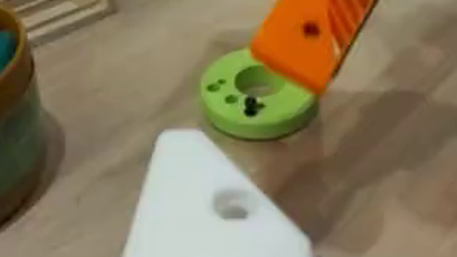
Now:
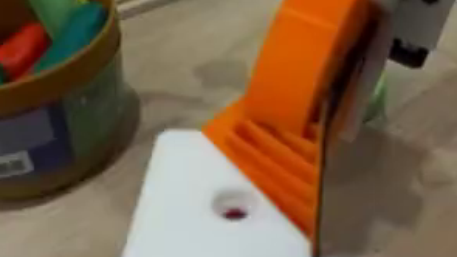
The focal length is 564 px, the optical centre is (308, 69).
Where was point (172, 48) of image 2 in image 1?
[96, 71]
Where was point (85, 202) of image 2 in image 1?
[10, 244]
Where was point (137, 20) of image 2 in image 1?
[53, 46]
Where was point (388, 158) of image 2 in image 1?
[325, 163]
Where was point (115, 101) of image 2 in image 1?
[34, 135]
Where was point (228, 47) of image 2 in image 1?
[155, 64]
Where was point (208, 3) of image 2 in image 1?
[131, 21]
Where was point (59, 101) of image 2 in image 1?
out of view
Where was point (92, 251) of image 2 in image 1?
out of view
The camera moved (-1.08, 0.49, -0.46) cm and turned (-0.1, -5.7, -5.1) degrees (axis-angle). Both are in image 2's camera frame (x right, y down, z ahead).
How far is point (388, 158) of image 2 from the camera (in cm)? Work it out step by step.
Same point in image 1: (325, 163)
Lens distortion: small
Corrected for the turn = (325, 163) rotated by (0.1, 5.7, 5.1) degrees = (373, 166)
Shift in x = 373 - 388 = -15 px
Pixels from centre = 373 - 308 = 65 px
Depth = (focal length × move right - pixels from centre × move ahead) / shift = (564 × (-1.08) - 65 × (-0.46)) / (-15) = (-609.12 - (-29.9)) / (-15) = -579.22 / (-15) = 38.6 cm
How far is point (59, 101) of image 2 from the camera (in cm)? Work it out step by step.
Same point in image 1: out of view, so can't triangulate
Estimated depth ≈ 30.6 cm
